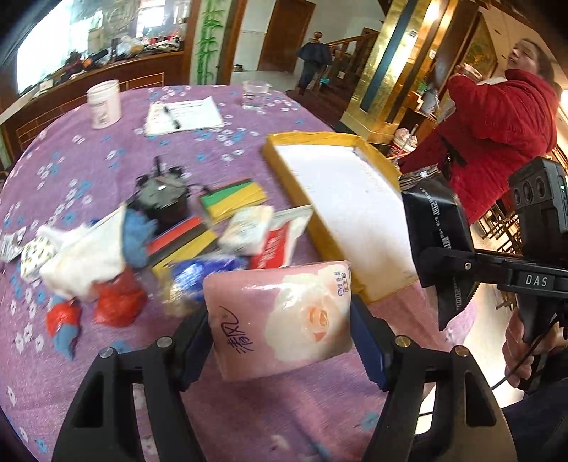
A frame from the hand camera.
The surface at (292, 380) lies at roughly 17.4 cm from the camera.
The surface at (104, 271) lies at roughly 12.5 cm from the camera.
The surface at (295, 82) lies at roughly 355.3 cm from the camera.
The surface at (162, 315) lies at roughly 18.0 cm from the camera.
